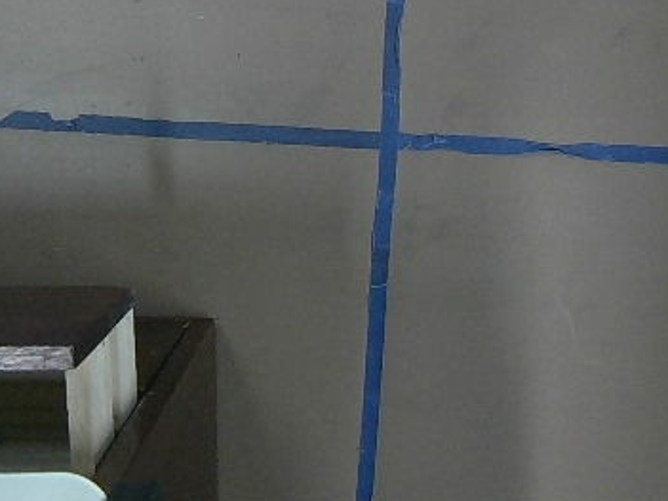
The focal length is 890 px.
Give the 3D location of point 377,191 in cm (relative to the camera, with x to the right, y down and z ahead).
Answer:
(2.5, -3.4, 50.1)

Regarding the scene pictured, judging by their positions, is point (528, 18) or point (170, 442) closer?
point (170, 442)

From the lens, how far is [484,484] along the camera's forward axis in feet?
1.776

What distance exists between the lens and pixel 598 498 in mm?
541

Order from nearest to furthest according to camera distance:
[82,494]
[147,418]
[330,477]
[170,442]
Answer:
[82,494], [147,418], [170,442], [330,477]

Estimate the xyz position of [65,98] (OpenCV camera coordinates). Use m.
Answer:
(-0.150, -0.085, 0.495)

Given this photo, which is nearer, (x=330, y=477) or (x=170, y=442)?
(x=170, y=442)

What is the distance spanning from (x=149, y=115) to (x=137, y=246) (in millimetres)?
76

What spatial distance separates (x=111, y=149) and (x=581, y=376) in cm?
30.1

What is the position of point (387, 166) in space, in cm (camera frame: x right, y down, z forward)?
(3.0, -4.7, 49.8)

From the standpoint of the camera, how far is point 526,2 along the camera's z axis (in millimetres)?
473

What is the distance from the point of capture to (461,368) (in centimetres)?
52.4

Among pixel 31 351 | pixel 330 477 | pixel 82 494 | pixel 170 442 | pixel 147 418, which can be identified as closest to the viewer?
pixel 82 494

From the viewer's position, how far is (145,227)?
1.677ft

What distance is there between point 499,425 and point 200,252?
20.3cm

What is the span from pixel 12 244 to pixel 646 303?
14.44 inches

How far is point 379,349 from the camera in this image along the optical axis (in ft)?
1.718

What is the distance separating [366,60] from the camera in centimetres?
48.4

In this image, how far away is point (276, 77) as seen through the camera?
488mm

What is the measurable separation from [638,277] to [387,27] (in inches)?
7.98

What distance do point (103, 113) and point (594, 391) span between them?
0.326 meters

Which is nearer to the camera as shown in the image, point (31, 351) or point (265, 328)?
point (31, 351)

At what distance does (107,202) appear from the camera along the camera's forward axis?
1.669ft
